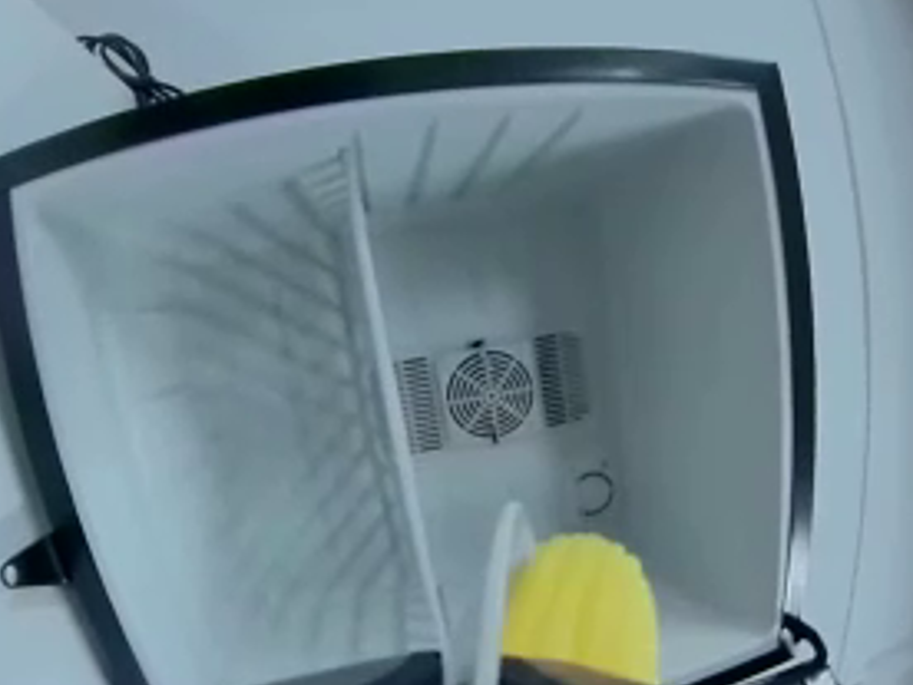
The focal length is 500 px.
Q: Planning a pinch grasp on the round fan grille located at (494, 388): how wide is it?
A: That'd be about 8.0 centimetres.
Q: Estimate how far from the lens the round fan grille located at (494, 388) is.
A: 45.3 centimetres, roughly.
